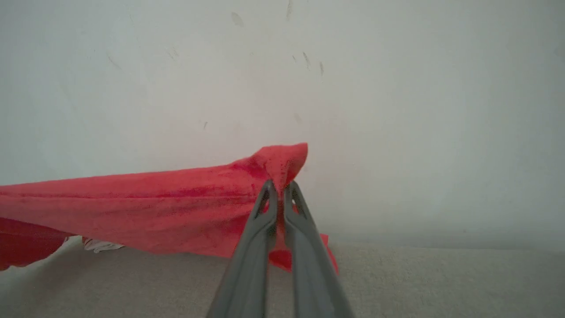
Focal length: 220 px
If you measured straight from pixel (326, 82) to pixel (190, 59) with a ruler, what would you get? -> 17.8 centimetres
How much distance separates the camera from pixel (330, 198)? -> 36.8 centimetres
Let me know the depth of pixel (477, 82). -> 24.0 centimetres
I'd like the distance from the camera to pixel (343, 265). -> 25.4 centimetres
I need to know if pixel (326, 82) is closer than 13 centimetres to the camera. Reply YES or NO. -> NO
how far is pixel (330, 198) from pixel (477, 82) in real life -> 24.5 centimetres
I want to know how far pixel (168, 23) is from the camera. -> 26.4 centimetres
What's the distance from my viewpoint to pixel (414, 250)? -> 26.5 centimetres
